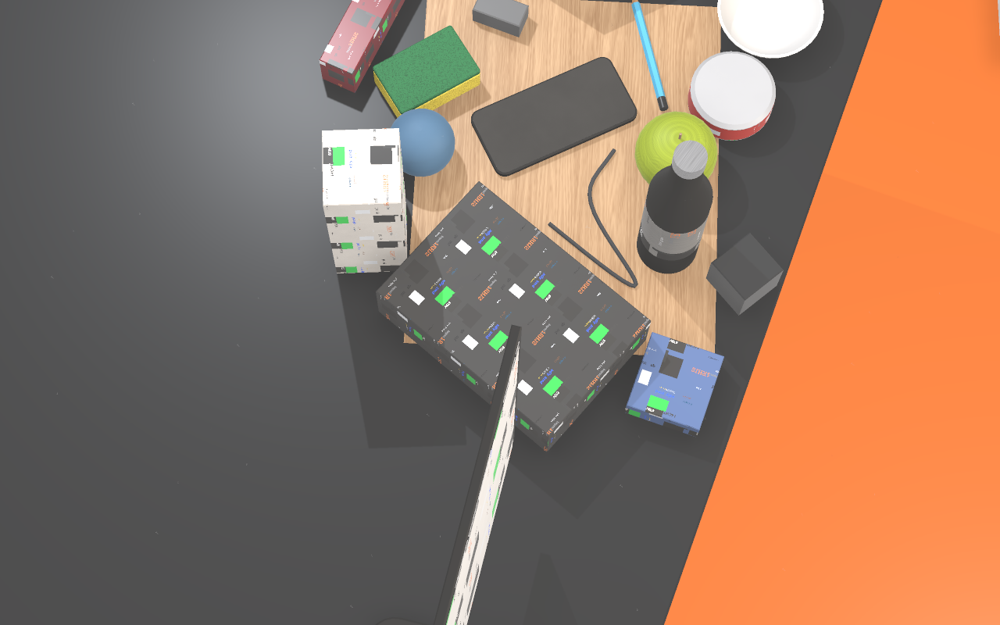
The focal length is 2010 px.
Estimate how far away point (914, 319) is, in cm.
283.1
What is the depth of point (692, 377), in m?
1.911
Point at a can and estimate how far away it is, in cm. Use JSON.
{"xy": [732, 94], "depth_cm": 199.3}
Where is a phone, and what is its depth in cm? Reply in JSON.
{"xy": [553, 116], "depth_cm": 201.3}
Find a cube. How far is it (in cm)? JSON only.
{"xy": [744, 273], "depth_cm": 192.1}
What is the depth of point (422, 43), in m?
2.007
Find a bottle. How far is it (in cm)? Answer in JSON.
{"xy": [676, 211], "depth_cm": 182.6}
